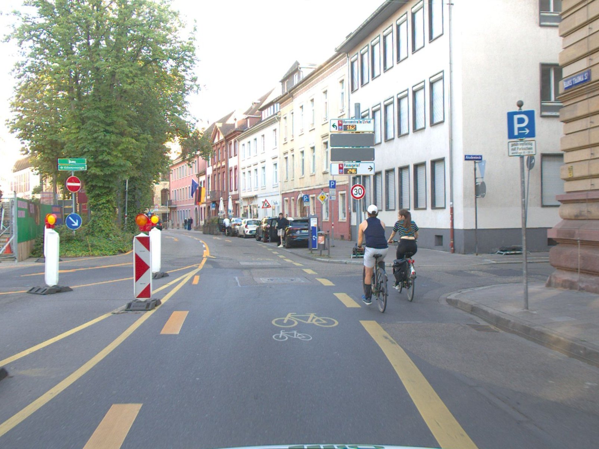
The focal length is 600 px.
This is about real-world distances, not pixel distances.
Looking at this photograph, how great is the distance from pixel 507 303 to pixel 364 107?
85.6 feet

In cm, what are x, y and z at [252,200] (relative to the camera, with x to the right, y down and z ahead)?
(-498, -245, 6437)

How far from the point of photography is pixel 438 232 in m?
26.0

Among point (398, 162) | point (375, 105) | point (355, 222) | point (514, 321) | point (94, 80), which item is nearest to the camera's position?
point (514, 321)

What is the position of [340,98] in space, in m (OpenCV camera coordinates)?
(2.69, -7.82, 39.47)

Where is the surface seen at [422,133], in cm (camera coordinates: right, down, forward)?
(557, -393, 2728)

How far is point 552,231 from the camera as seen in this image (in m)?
12.0

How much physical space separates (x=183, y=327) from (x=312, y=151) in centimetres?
3774

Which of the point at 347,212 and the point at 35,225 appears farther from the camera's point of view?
the point at 347,212

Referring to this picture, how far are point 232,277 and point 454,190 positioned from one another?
1222 centimetres

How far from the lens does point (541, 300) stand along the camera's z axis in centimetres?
990

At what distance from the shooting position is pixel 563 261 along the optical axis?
38.5 feet

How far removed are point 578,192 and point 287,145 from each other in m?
42.0

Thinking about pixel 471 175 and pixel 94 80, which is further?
pixel 94 80

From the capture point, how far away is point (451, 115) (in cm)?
2452

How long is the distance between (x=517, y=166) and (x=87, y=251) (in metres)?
17.1

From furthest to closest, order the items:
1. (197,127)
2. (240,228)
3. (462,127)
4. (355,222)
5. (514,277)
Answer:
(240,228)
(197,127)
(355,222)
(462,127)
(514,277)

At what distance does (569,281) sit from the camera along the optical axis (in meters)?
11.4

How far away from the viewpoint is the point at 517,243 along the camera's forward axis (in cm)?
2408

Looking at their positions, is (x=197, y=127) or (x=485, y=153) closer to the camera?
(x=485, y=153)

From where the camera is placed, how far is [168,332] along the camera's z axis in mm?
8287

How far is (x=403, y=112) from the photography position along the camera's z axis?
97.6 feet

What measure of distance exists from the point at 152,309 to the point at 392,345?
4.52 meters
